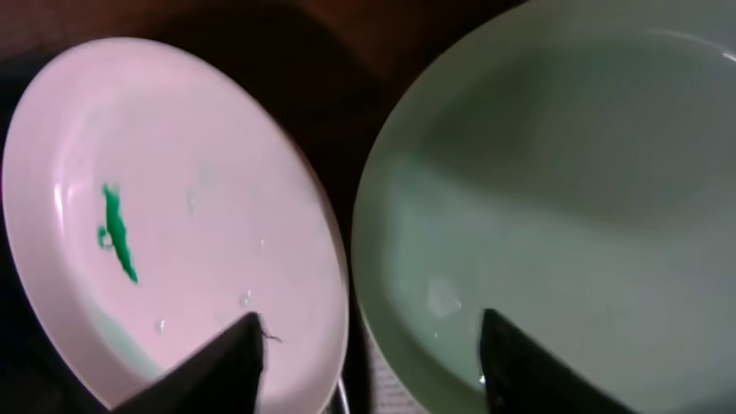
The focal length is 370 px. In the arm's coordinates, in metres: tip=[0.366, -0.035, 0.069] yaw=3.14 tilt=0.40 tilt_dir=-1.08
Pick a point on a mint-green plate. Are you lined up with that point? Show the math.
Mint-green plate: pixel (545, 205)
Going straight down, the gripper lands at: (395, 274)
Gap right in the picture ≈ 0.059 m
Gap up in the picture ≈ 0.031 m
Picture right, in the arm's axes = (cos(yaw), sin(yaw)) = (cos(3.14), sin(3.14)) = (-1.000, 0.002)
Picture up, in the arm's axes = (-sin(yaw), cos(yaw)) = (-0.002, -1.000)
Move = gap right · picture right + gap up · picture up = 0.059 · (-1.000, 0.002) + 0.031 · (-0.002, -1.000) = (-0.059, -0.031) m
Goal = tip + move = (0.366, -0.035) + (-0.059, -0.031) = (0.307, -0.066) m
Distance to move = √((-0.059)² + (-0.031)²) = 0.067 m
Lined up (within 0.02 m)? 0.067 ≥ 0.02, so no
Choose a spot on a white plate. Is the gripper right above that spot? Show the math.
White plate: pixel (139, 128)
Going straight down, the gripper lands at: (395, 274)
Gap right in the picture ≈ -0.119 m
Gap up in the picture ≈ 0.064 m
Picture right, in the arm's axes = (cos(yaw), sin(yaw)) = (cos(3.14), sin(3.14)) = (-1.000, 0.002)
Picture up, in the arm's axes = (-sin(yaw), cos(yaw)) = (-0.002, -1.000)
Move = gap right · picture right + gap up · picture up = -0.119 · (-1.000, 0.002) + 0.064 · (-0.002, -1.000) = (0.119, -0.064) m
Goal = tip + move = (0.366, -0.035) + (0.119, -0.064) = (0.485, -0.099) m
Distance to move = √(0.119² + (-0.064)²) = 0.135 m
Lined up (within 0.02 m)? 0.135 ≥ 0.02, so no
